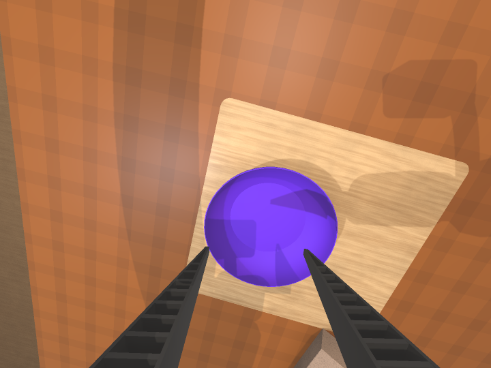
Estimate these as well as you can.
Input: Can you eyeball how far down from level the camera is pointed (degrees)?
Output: 75 deg.
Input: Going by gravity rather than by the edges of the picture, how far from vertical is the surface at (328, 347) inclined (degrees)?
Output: 0 deg.
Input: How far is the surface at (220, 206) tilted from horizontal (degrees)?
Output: 44 deg.
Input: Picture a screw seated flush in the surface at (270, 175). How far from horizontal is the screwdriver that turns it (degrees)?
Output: 50 deg.
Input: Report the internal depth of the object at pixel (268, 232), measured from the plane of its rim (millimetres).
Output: 36 mm.
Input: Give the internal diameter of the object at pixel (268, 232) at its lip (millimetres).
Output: 155 mm.
